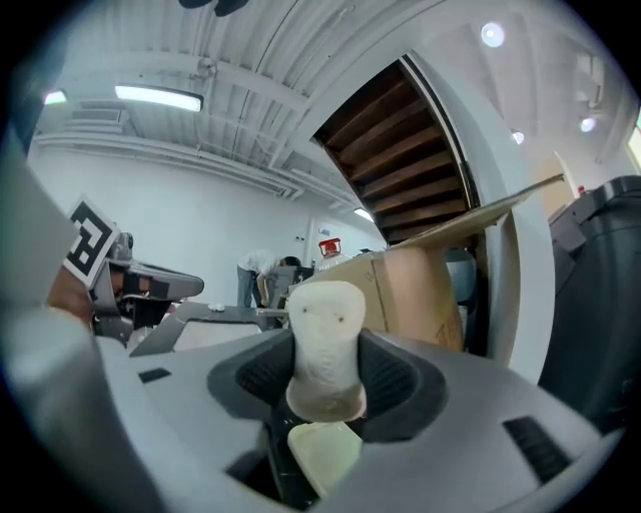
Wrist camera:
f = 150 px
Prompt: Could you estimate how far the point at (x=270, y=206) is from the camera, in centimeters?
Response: ~263.3 centimeters

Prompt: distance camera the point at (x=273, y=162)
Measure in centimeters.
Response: ~185.4 centimeters

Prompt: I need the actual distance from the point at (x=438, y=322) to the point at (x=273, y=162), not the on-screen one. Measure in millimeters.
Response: ~2350 millimeters

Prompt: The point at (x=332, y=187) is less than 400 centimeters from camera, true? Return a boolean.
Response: True

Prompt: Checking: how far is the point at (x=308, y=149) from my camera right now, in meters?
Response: ~1.706 meters

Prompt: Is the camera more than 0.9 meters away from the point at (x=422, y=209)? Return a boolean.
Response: True

